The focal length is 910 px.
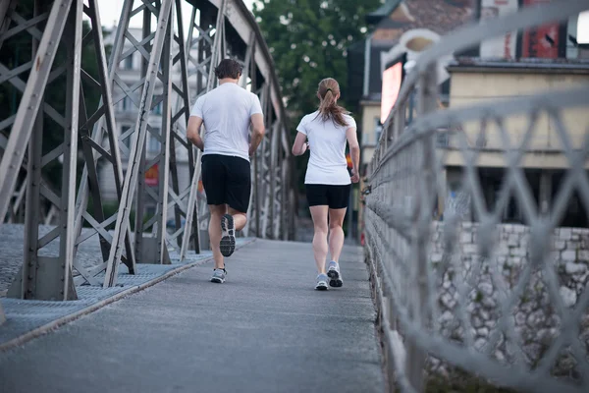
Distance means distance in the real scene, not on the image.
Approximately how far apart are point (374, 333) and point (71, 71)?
8.08ft

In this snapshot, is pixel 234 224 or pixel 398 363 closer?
pixel 398 363

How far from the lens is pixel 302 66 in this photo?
45969mm

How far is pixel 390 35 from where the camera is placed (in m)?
42.5

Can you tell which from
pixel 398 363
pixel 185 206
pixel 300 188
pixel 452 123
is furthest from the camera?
pixel 300 188

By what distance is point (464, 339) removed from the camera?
2.79 meters

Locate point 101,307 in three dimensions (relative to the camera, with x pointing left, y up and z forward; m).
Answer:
(1.16, -0.67, 5.50)

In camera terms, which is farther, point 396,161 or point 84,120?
point 84,120

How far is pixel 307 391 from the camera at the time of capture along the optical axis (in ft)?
11.8

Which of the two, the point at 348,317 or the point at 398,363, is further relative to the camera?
the point at 348,317

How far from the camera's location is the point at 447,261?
3146 mm

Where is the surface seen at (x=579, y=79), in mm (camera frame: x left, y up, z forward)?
(-11610, 4776, 37125)

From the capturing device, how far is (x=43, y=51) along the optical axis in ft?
16.7

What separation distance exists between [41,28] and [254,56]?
1229 cm

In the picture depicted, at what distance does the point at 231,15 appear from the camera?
1397 cm

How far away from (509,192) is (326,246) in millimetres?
5309

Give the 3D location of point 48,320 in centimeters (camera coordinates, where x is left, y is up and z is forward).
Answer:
(128, -65, 474)

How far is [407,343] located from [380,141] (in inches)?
205

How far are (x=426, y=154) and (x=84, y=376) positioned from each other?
1731mm

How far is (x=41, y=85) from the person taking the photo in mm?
4973

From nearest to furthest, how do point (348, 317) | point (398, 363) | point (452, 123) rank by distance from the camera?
point (452, 123) → point (398, 363) → point (348, 317)

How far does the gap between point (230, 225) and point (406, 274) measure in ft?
13.5

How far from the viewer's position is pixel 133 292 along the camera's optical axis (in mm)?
6332
